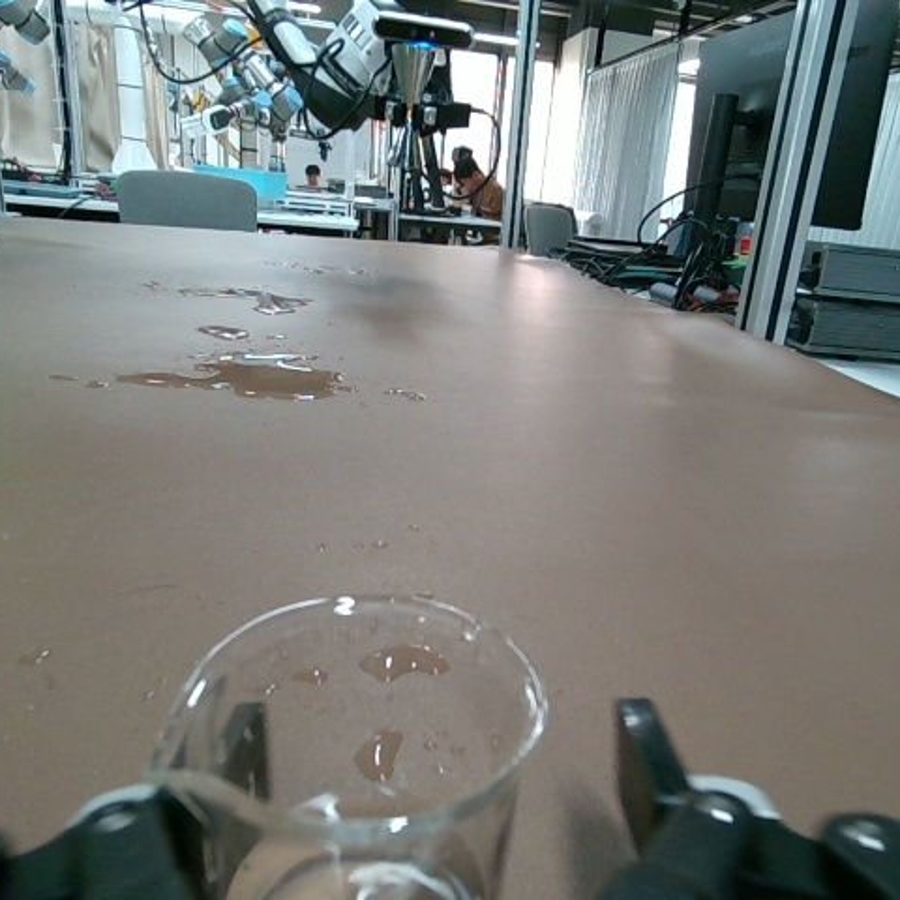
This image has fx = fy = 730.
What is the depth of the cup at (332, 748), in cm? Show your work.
Real size: about 8.9 cm
Edge pixels: (158, 748), (533, 748)
Apparent size = 533 - 158 = 375 px
Depth = focal length * real size / apparent size = 730 * 8.9 / 375 = 17.3 cm
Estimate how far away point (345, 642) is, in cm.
21.6
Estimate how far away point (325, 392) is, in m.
0.463
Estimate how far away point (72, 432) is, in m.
0.359
